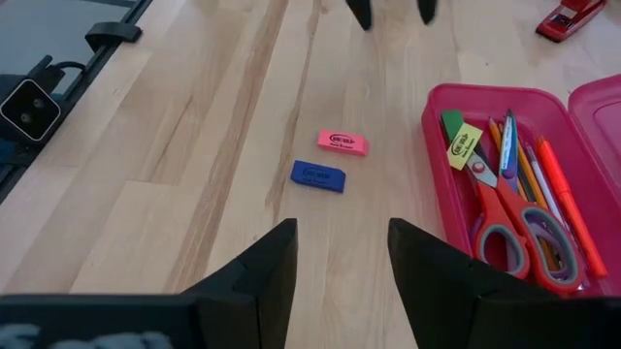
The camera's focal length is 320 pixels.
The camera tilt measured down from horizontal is 58°.
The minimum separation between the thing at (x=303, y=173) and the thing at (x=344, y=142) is 2 cm.
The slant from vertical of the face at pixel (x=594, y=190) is 18°.
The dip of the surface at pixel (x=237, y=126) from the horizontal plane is 0°.
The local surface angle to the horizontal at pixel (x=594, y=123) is 11°.
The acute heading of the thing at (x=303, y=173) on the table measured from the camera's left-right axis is 13°.
